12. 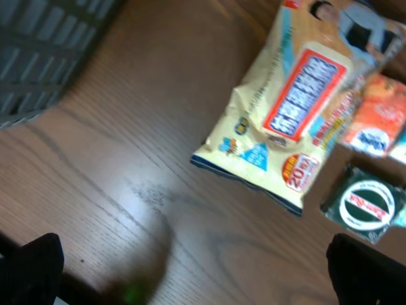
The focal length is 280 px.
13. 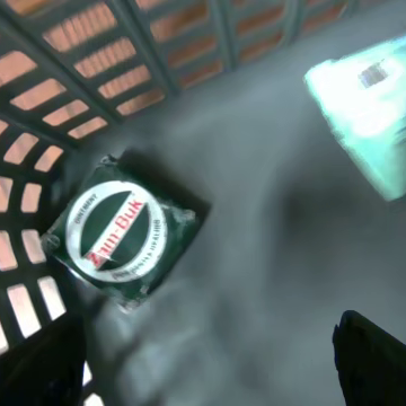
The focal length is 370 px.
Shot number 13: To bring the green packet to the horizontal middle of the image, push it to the right.
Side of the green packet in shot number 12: right.
